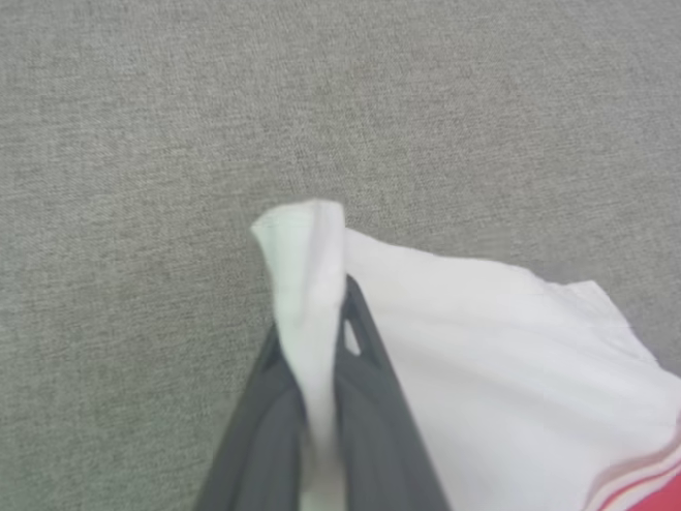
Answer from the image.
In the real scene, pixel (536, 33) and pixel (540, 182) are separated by 8 centimeters, point to point.
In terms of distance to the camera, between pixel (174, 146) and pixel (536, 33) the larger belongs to pixel (536, 33).
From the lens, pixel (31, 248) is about 16 centimeters away.
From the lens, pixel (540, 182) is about 20 centimeters away.
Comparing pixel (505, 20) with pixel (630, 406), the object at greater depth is pixel (505, 20).
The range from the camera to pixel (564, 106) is 22 centimeters.
